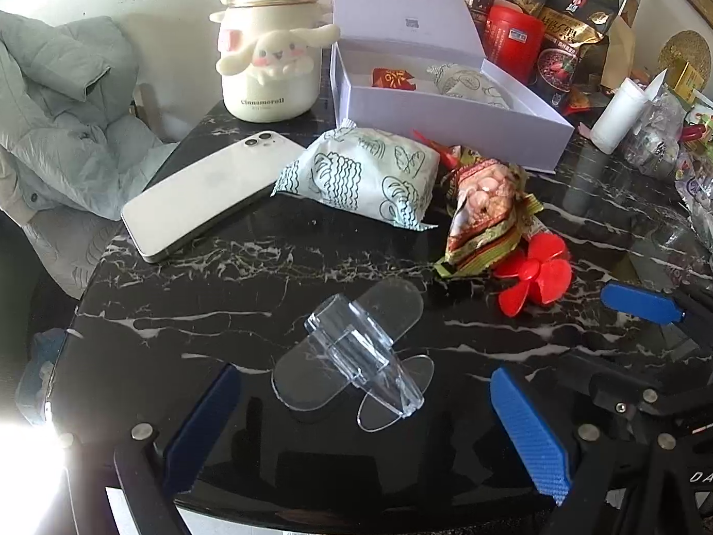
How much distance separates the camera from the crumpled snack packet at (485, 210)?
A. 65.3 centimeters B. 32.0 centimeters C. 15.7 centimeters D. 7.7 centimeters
C

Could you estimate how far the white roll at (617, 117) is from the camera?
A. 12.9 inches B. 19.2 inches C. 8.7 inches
A

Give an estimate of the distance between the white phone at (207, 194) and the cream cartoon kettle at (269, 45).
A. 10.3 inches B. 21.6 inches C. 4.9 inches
C

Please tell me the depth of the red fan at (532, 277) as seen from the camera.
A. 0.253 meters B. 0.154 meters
B

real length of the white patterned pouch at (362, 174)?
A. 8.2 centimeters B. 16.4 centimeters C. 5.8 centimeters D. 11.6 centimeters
A

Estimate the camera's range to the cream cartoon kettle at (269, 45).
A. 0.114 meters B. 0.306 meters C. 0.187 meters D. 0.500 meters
C

